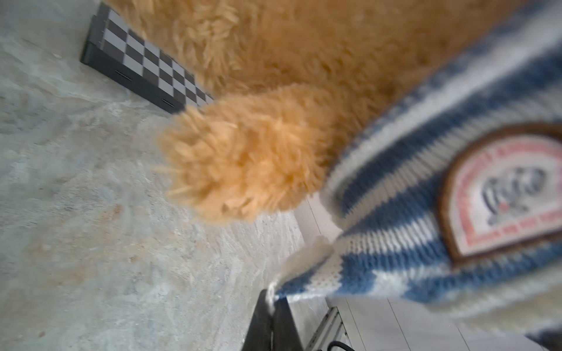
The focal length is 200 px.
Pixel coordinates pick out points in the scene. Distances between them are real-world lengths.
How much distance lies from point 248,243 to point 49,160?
0.330m

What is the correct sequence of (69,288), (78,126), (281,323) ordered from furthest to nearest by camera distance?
(78,126)
(69,288)
(281,323)

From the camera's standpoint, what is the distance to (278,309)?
7.7 centimetres

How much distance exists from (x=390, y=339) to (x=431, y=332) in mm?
114

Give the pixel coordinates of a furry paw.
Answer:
(243, 170)

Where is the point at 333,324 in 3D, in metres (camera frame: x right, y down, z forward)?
(0.190, 0.391, 0.596)

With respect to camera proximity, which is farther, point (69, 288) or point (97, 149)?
point (97, 149)

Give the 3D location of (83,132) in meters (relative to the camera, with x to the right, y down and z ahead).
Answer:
(-0.248, -0.068, 0.259)

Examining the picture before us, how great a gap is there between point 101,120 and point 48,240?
168mm

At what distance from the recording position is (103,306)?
0.204m

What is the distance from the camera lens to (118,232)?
244 millimetres

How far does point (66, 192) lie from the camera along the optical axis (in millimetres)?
218

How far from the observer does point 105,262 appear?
22.1 centimetres

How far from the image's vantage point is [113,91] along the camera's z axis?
31.9 centimetres

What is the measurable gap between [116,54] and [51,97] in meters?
0.114

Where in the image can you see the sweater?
(410, 218)

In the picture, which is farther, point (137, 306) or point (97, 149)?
point (97, 149)

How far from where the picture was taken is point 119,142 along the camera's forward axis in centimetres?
29.2

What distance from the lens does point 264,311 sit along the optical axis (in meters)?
0.076
